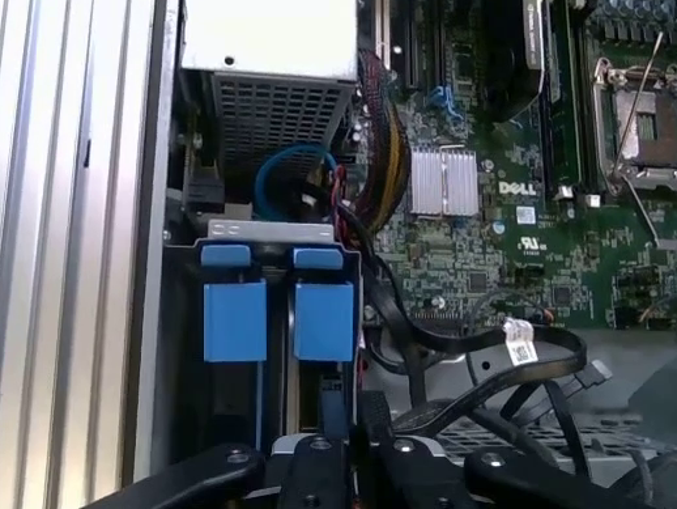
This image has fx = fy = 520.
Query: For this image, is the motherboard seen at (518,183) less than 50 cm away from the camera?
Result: yes
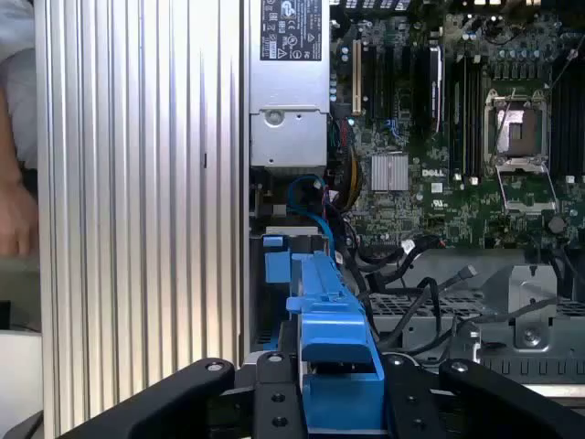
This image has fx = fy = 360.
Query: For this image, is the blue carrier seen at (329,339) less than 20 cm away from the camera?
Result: yes
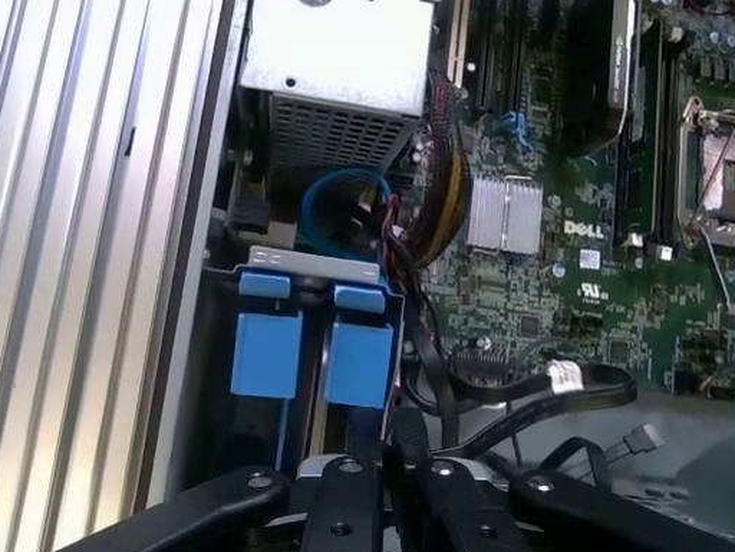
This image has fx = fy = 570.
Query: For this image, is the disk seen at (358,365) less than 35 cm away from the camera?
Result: yes
